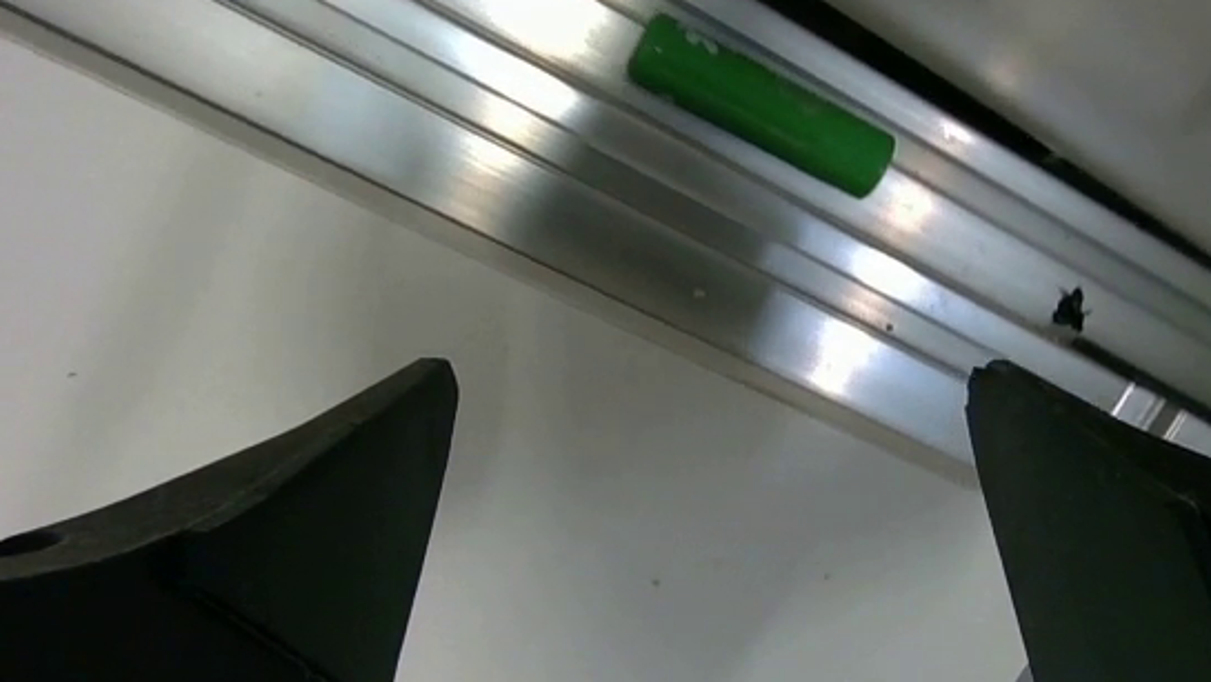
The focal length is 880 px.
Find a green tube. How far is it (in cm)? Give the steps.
Location: (681, 65)
Edge pixels: (638, 43), (885, 170)
Span in pixels = √((885 − 638)² + (170 − 43)²) = 278 px
True span ≈ 6.7 cm
Depth = focal length × true span ÷ span in pixels = 880 × 6.7 ÷ 278 = 21.2 cm
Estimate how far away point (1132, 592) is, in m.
0.092
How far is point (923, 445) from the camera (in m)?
0.217
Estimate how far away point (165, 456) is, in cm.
17.8
